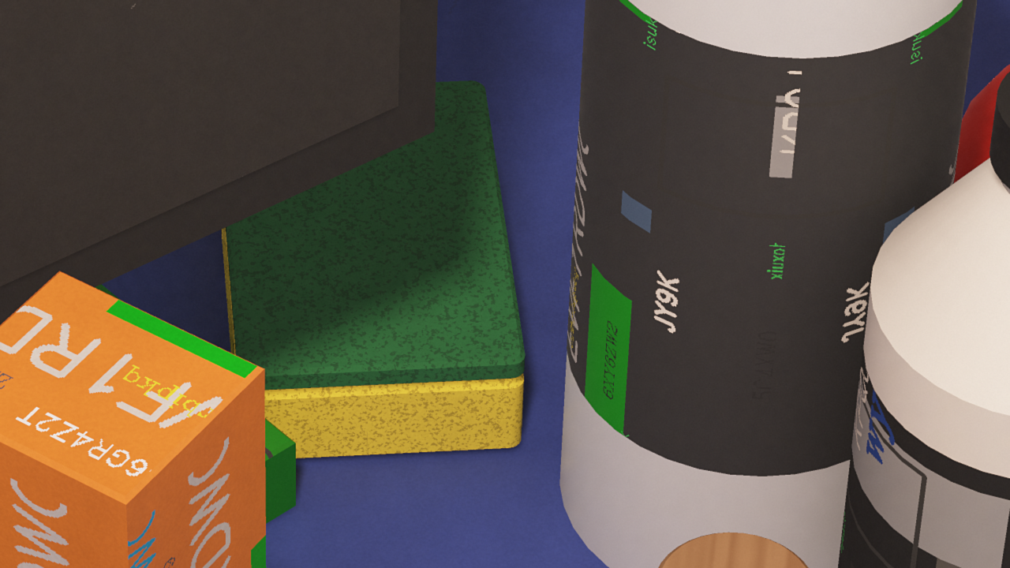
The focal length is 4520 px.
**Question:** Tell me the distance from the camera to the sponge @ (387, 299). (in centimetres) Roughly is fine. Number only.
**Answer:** 97

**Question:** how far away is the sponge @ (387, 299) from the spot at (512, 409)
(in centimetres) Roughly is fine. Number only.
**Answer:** 4

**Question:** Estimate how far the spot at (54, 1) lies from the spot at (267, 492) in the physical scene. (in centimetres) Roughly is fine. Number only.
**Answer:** 20

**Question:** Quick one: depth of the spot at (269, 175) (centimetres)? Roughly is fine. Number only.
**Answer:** 84

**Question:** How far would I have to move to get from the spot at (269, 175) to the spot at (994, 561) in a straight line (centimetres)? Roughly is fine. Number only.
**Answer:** 16

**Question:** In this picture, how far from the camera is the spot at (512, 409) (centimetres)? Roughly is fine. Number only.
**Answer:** 97

